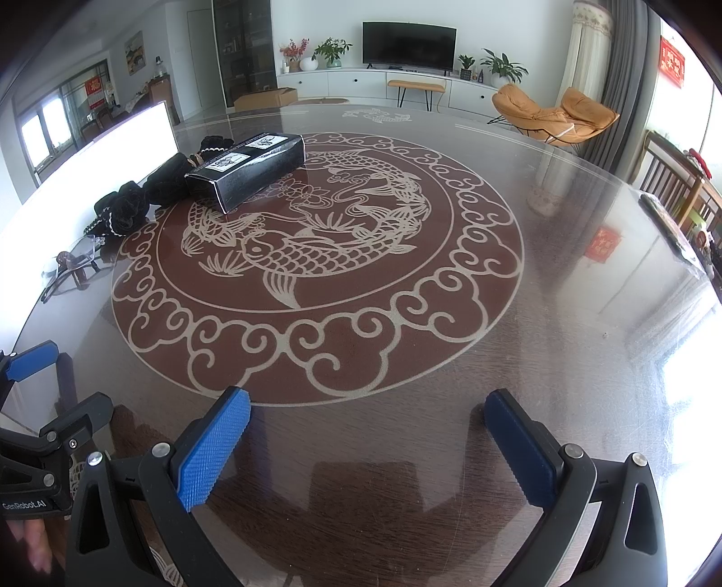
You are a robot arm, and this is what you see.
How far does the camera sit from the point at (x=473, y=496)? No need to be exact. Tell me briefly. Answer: The point at (x=473, y=496) appears at a camera distance of 9 centimeters.
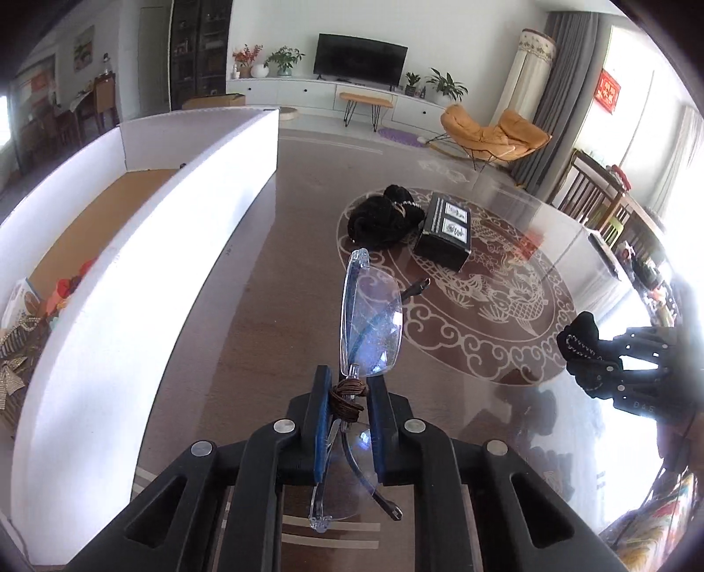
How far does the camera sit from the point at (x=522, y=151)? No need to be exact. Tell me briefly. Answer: The point at (x=522, y=151) appears at a camera distance of 156 centimeters.
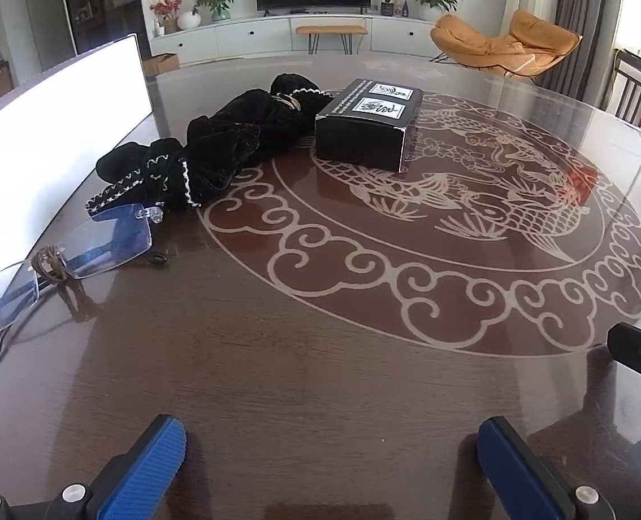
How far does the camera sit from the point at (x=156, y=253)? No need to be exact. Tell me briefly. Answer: The point at (x=156, y=253) appears at a camera distance of 17 centimeters.
